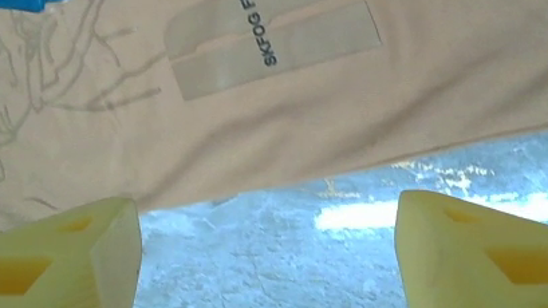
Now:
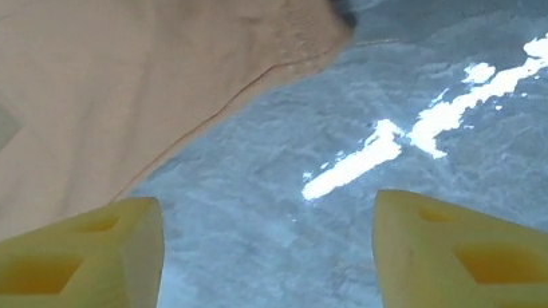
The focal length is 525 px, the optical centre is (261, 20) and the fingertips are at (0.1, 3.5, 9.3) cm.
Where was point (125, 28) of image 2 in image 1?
out of view
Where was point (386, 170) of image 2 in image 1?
out of view
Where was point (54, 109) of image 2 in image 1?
[437, 42]
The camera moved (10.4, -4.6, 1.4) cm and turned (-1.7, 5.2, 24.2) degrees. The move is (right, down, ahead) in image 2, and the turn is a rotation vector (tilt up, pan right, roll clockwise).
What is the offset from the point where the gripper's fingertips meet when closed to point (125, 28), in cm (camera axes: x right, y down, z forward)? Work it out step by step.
In image 1: out of view, so can't triangulate
Depth by eye ≈ 14.1 cm
Right of the camera = (x − centre x) × depth / focal length = (125 − 261) × 14.1 / 525 = -3.7 cm
Down from the camera = (y − centre y) × depth / focal length = (28 − 20) × 14.1 / 525 = 0.2 cm
From the fingertips = (right, down, depth) − fingertips = (-3.7, 0.2, 14.1) − (0.1, 3.5, 9.3) = (-3.8, -3.3, 4.8) cm
Is that point where the fingertips would close? no
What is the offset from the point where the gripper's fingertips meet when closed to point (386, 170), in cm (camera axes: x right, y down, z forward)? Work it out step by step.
In image 1: out of view, so can't triangulate
Depth by eye ≈ 13.4 cm
Right of the camera = (x − centre x) × depth / focal length = (386 − 261) × 13.4 / 525 = 3.2 cm
Down from the camera = (y − centre y) × depth / focal length = (170 − 20) × 13.4 / 525 = 3.8 cm
From the fingertips = (right, down, depth) − fingertips = (3.2, 3.8, 13.4) − (0.1, 3.5, 9.3) = (3.1, 0.3, 4.1) cm
Is that point where the fingertips would close? no
